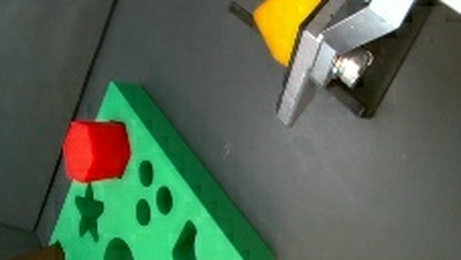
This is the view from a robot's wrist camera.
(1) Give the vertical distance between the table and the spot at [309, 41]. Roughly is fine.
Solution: Its height is 199 mm.
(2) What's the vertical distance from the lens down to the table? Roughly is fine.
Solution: It's 309 mm up.
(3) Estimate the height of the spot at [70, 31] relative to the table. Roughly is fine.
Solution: Its height is 38 mm.
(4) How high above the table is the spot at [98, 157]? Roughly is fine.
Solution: Its height is 92 mm.
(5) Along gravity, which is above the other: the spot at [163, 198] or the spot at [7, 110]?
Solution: It's the spot at [7, 110].
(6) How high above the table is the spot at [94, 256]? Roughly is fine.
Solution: It's 49 mm up.
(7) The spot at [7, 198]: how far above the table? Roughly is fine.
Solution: It's 45 mm up.
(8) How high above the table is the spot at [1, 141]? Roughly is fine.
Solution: Its height is 69 mm.
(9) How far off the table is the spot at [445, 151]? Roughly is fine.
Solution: Its height is 0 mm.
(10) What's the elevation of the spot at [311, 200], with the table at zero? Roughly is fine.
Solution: Its height is 0 mm.
